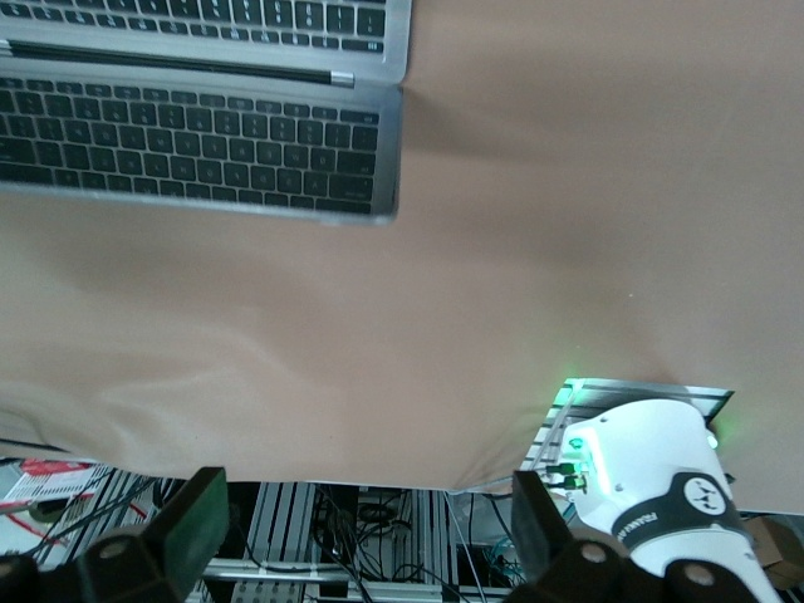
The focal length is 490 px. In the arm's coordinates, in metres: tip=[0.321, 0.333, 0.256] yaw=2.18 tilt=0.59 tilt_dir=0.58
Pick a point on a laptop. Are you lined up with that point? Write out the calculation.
Laptop: at (230, 106)
Where the gripper would land: (391, 170)
Error right in the picture: about -0.110 m
Error up in the picture: about 0.042 m
Picture right, in the arm's axes = (cos(yaw), sin(yaw)) = (cos(2.18), sin(2.18)) = (-0.572, 0.820)
Picture up, in the arm's axes = (-sin(yaw), cos(yaw)) = (-0.820, -0.572)
Move = error right * picture right + error up * picture up = -0.110 * (-0.572, 0.820) + 0.042 * (-0.820, -0.572) = (0.028, -0.114) m
New position = tip + move = (0.321, 0.333) + (0.028, -0.114) = (0.349, 0.219) m
Distance to move = sqrt(0.028^2 + (-0.114)^2) = 0.117 m
Lined up (within 0.02 m)? 0.117 >= 0.02, so no
